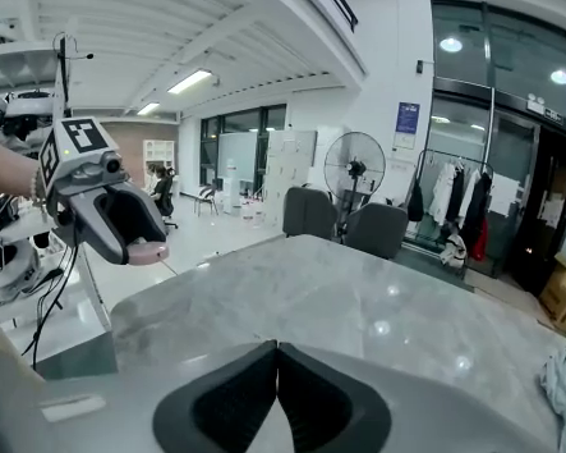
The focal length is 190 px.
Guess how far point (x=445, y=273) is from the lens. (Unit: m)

2.152

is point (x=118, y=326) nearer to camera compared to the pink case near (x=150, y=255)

Nope

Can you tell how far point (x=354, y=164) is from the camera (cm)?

206.4

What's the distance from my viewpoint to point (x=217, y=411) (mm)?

60

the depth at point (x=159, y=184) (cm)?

277.1

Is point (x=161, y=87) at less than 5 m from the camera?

Yep

